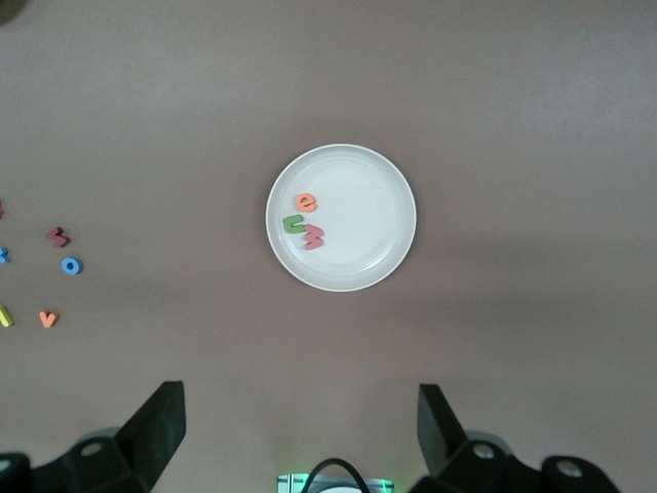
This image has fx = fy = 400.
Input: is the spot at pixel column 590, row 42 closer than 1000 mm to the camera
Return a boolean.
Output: true
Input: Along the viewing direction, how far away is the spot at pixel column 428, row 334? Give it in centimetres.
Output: approx. 59.1 cm
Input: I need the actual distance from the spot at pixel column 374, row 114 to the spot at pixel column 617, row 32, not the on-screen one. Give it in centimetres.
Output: approx. 31.1 cm
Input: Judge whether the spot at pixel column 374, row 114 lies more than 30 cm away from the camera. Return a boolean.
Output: true
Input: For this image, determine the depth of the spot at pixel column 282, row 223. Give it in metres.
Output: approx. 0.544 m
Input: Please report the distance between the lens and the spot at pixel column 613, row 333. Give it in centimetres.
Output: approx. 58.1 cm
